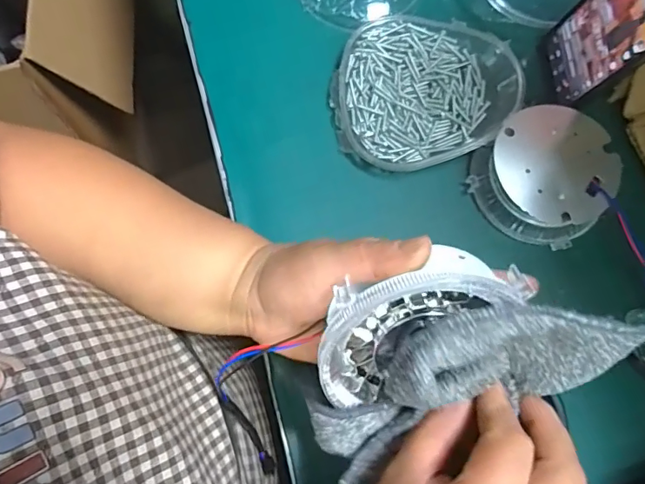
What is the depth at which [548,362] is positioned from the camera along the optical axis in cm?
24.3

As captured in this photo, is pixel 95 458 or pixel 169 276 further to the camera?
pixel 169 276

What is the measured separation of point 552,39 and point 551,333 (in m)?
0.316

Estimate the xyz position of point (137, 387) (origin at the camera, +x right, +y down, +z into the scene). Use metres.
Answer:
(-0.100, 0.078, 0.266)

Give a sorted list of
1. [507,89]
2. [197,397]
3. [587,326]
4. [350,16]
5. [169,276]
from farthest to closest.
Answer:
[350,16] → [507,89] → [197,397] → [169,276] → [587,326]

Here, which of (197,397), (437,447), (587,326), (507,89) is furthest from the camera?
(507,89)

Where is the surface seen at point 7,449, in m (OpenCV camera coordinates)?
(-0.129, 0.085, 0.201)

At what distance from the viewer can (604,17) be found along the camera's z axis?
1.241 ft

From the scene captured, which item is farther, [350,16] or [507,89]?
[350,16]

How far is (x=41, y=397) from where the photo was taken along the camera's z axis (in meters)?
0.218

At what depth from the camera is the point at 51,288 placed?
0.259m

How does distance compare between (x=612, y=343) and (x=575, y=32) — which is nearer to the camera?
(x=612, y=343)

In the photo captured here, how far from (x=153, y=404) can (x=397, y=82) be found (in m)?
0.316

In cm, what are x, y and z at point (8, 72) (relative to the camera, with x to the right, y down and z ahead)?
(-45.2, -24.4, 69.8)

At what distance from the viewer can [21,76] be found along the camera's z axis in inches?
27.82

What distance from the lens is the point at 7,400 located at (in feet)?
0.683

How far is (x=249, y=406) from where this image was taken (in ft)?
1.273

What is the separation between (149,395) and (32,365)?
0.221 ft

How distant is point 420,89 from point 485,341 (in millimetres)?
270

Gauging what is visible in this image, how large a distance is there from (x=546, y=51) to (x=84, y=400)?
0.451 metres

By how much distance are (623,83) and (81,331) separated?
45.8cm

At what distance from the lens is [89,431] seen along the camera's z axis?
9.12 inches

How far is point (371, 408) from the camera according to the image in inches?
10.50
